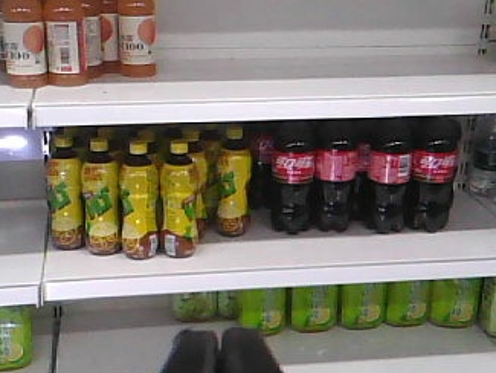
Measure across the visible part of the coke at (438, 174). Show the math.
Real size: about 7.8 cm
Edges: (411, 171), (453, 176)
Apparent size = sqrt((453 - 411)^2 + (176 - 171)^2) = 42 px
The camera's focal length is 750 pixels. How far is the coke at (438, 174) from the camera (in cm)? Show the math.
Depth = focal length * real size / apparent size = 750 * 7.8 / 42 = 139.3 cm
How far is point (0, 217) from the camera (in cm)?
148.2
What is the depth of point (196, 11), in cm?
145.9
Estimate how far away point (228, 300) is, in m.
1.59
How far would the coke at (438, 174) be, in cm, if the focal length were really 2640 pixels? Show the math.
Depth = focal length * real size / apparent size = 2640 * 7.8 / 42 = 490.3 cm
